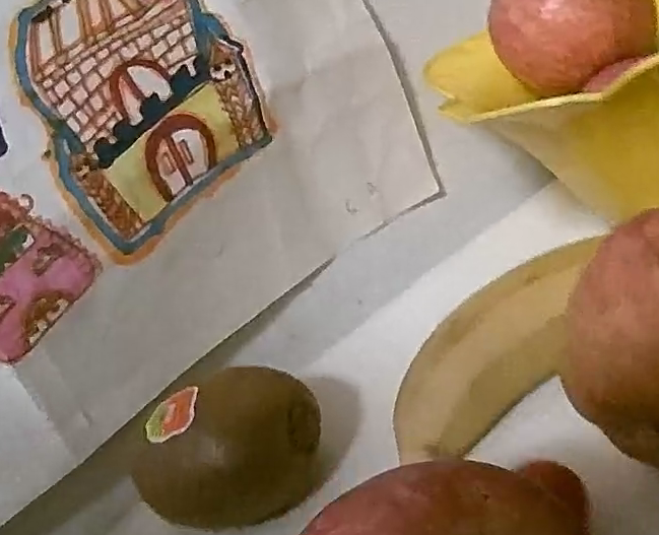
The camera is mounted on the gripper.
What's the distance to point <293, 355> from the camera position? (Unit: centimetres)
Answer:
30.4
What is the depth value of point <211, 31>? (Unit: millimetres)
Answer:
273
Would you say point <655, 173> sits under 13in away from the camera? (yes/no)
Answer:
Yes.
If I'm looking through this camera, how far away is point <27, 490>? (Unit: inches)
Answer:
10.0
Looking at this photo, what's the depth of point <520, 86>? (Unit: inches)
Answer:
11.7
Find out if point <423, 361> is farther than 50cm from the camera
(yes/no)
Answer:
No.
